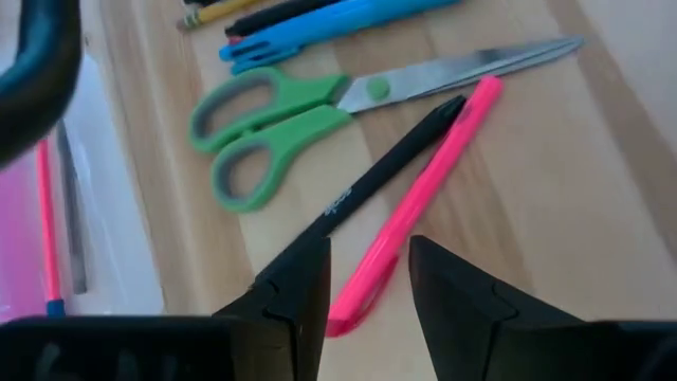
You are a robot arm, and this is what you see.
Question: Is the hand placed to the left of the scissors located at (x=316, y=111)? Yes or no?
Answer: no

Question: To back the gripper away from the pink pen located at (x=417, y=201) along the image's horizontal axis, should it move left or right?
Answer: left

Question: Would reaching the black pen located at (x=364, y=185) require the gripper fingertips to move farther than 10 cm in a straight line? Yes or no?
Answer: no

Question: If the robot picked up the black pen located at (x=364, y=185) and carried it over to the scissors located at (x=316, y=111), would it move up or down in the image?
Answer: up

